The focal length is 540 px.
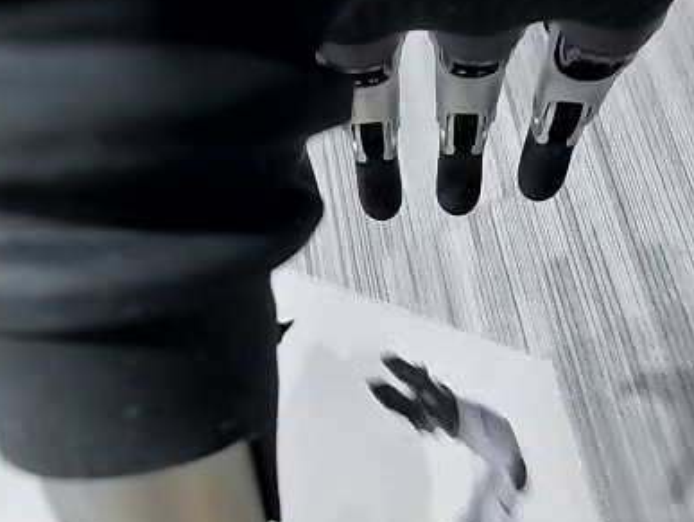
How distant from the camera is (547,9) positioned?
0.07m

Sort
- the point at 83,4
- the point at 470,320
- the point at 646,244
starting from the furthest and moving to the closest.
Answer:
the point at 470,320 → the point at 646,244 → the point at 83,4

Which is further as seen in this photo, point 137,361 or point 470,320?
point 470,320

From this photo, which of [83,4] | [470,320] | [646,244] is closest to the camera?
[83,4]

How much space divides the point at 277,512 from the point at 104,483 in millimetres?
34

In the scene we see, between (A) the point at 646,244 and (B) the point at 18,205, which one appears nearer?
(B) the point at 18,205

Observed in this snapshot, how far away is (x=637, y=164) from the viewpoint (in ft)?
1.85

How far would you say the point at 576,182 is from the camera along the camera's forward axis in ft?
2.00

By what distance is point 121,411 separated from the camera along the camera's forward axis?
0.198 feet

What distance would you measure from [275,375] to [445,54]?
9.0 centimetres

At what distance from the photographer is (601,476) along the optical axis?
0.51m

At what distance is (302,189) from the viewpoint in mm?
64

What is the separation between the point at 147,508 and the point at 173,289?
0.03m

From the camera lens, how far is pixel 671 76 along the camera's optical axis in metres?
0.56

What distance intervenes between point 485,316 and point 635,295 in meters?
0.18

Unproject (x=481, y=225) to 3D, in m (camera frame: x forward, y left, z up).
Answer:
(0.686, -0.175, 0.047)

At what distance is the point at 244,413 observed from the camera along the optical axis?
6.7 centimetres

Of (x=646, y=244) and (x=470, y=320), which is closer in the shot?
(x=646, y=244)

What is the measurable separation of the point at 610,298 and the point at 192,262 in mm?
580

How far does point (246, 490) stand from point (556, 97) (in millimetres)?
104

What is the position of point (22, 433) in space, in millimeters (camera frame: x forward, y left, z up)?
(62, 34, -19)

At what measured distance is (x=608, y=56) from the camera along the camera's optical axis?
0.09 meters

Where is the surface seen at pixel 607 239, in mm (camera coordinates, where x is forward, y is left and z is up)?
(568, -289, 25)
